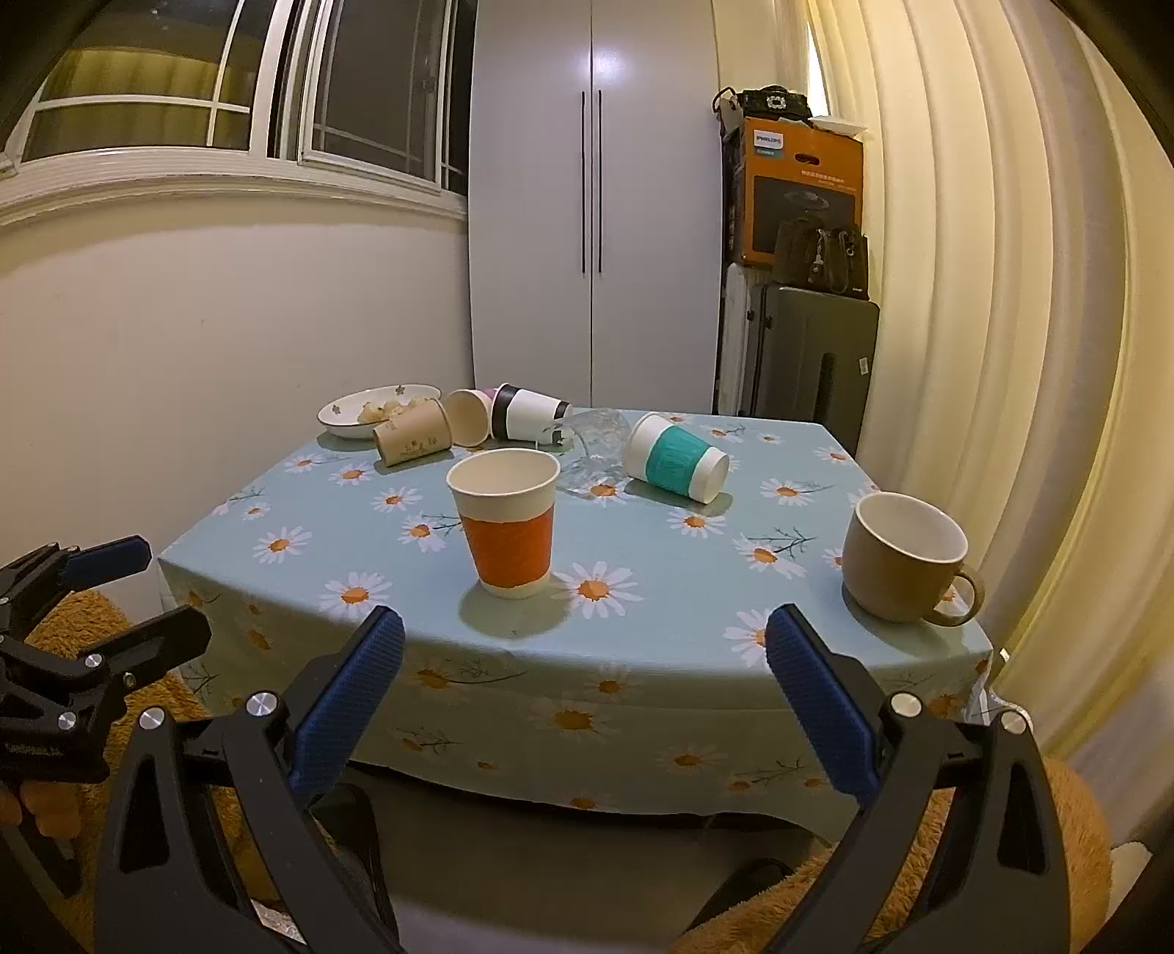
How long is the orange-sleeved paper cup at (507, 472), as best you can tell in millimetres? I'd guess 106mm.
is the orange-sleeved paper cup at (507, 472) over 90mm wide
Reply YES or NO. NO
Which sits in front relative to the camera, the teal-sleeved cup at (662, 455) or the brown mug at (927, 544)? The brown mug is the nearer one.
Looking at this photo, what's the depth of the orange-sleeved paper cup at (507, 472) in millimetres? Approximately 322mm.
